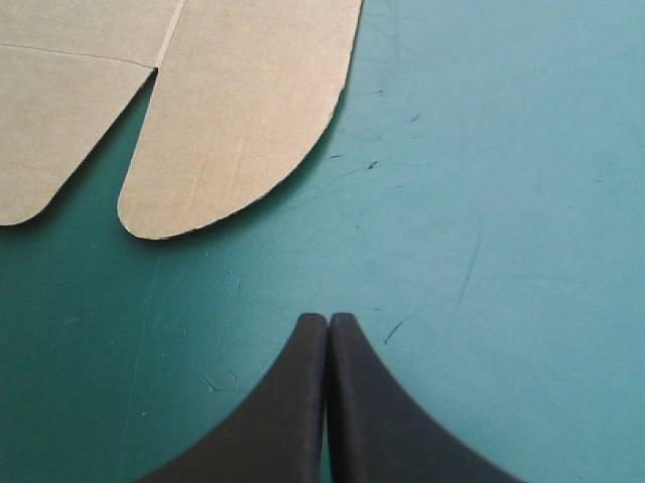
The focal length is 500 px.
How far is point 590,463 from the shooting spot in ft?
0.584

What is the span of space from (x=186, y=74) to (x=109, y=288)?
0.366ft

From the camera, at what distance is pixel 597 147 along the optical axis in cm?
22.4

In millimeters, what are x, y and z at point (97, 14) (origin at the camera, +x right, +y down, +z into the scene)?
(-120, -109, 268)

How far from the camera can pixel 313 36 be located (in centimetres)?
25.6

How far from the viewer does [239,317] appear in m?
0.208

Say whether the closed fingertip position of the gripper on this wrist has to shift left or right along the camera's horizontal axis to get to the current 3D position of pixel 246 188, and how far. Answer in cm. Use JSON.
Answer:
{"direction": "left", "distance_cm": 3.6}

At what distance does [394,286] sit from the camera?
20.7 centimetres

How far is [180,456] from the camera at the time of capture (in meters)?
0.064

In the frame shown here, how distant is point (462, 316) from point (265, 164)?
0.110 m

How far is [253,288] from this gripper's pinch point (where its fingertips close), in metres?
0.094

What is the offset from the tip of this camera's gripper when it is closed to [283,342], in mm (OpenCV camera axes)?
(-17, 18, 79)

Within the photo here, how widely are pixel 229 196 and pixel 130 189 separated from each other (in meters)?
0.047

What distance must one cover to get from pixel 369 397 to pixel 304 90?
0.189 metres

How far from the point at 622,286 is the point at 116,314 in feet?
0.682

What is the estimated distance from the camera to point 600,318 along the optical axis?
196 millimetres

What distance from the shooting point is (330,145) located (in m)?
0.234

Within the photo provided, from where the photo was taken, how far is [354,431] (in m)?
0.072

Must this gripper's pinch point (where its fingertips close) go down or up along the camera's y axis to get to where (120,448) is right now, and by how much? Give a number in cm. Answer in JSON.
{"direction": "down", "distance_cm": 5.7}

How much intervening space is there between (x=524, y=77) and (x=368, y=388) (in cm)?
20.6

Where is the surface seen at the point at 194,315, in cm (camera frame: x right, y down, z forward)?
(-5.3, 4.1, 21.0)

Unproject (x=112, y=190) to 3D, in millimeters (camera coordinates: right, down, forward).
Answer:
(-98, -13, 234)
